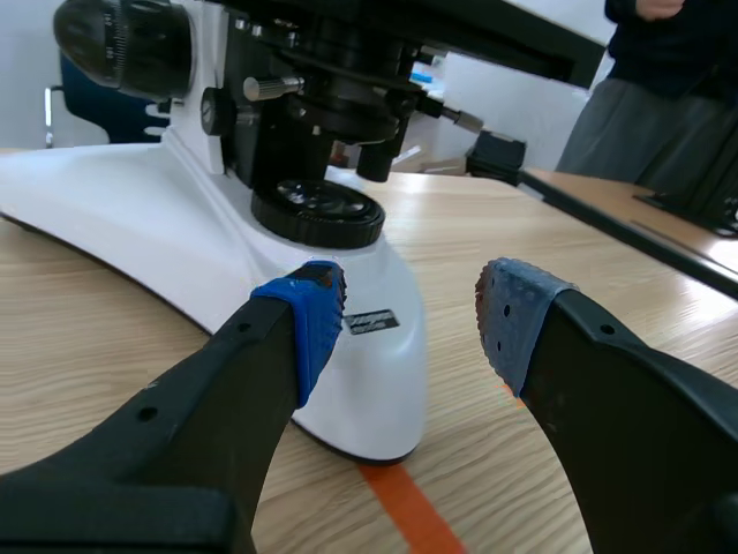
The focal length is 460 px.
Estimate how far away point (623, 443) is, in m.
0.09
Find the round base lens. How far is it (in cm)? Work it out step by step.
Pixel: (322, 208)
Edge pixels: (250, 206), (384, 220)
Apparent size = √((384 - 250)² + (220 - 206)²) = 135 px
True size ≈ 6.1 cm
Distance from the camera = focal length · true size / apparent size = 460 · 6.1 / 135 = 20.8 cm
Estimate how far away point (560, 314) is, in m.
0.11
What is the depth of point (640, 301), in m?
0.44
